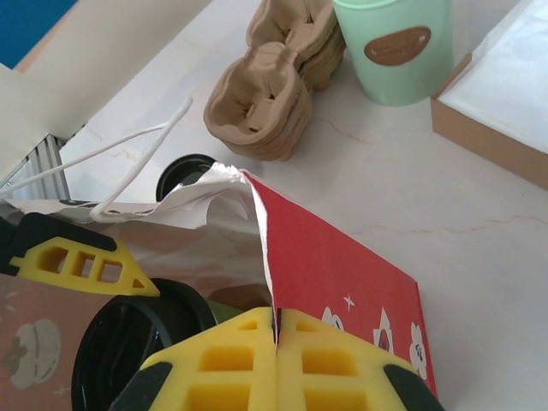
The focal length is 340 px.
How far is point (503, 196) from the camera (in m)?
0.304
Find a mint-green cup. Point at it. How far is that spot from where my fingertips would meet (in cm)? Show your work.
Where the fingertips would meet: pixel (277, 325), depth: about 9.4 cm
Mint-green cup: pixel (398, 42), depth: about 30.4 cm
Forward = object depth - fingertip depth = 30.4 - 9.4 = 21.0 cm
Right of the fingertips: about 11.4 cm
Down from the fingertips: about -18.2 cm
Straight-line distance = sqrt(forward^2 + right^2 + down^2) = sqrt(21.0^2 + 11.4^2 + (-18.2)^2) = 30.0 cm
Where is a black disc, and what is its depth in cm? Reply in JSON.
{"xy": [185, 170], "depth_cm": 41.3}
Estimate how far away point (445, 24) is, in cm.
30.6
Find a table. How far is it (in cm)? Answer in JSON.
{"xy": [386, 180], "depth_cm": 35.9}
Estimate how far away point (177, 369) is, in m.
0.061
